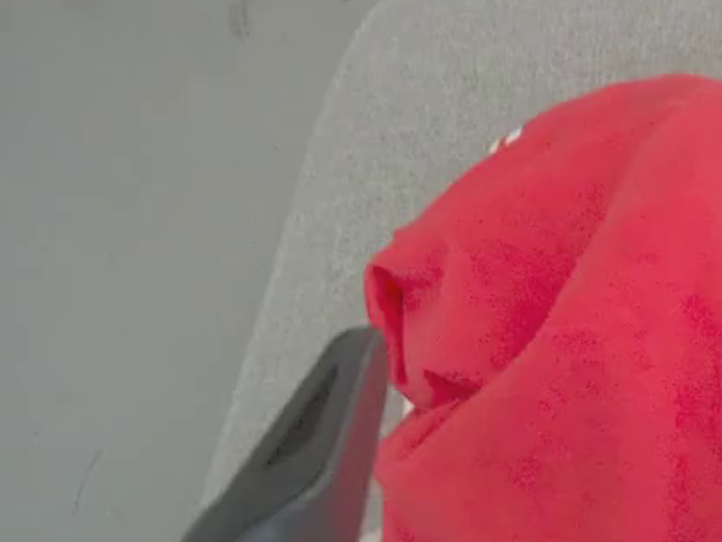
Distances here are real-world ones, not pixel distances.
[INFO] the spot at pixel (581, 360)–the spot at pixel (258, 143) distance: 29.7 inches
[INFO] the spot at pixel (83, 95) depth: 39.8 inches
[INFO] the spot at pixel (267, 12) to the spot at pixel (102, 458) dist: 19.3 inches
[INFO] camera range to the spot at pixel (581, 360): 5.4 inches
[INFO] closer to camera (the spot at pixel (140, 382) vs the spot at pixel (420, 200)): The spot at pixel (420, 200)
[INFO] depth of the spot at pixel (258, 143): 34.1 inches
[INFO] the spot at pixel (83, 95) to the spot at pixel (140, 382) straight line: 15.1 inches
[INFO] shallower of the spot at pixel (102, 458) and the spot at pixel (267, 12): The spot at pixel (102, 458)
